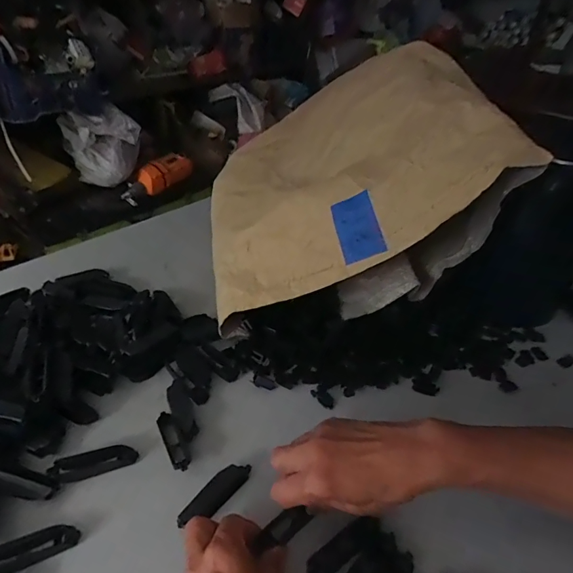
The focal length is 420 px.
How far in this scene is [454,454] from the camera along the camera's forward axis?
12.04 inches

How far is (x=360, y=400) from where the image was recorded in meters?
0.48

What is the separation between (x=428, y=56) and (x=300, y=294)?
445mm

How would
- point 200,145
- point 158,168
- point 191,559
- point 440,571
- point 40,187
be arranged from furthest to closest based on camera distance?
point 200,145 → point 158,168 → point 40,187 → point 440,571 → point 191,559

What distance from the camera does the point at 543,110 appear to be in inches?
28.38

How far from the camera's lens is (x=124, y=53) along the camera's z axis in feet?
5.87

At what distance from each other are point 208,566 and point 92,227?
174.0 cm

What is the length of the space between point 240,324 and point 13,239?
5.061 ft

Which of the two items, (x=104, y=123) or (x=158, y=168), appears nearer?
(x=104, y=123)

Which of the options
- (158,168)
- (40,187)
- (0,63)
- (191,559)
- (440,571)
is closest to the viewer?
(191,559)

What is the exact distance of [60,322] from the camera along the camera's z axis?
1.767 feet

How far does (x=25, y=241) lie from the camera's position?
5.523ft

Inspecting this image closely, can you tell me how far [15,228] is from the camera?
64.61 inches

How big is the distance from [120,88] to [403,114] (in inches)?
67.12

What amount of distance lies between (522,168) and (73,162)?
167.5cm

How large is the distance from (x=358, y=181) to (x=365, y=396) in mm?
269

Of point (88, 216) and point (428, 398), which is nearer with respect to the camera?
point (428, 398)

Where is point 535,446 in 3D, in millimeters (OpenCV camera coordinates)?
(189, 122, 321)

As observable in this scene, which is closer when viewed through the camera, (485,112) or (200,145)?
(485,112)

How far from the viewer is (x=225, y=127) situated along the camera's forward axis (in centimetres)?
212.4

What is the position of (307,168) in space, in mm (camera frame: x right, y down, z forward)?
(36, -203, 721)

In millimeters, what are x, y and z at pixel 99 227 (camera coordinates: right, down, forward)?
(-792, -249, 1787)

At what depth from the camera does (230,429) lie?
44.3cm
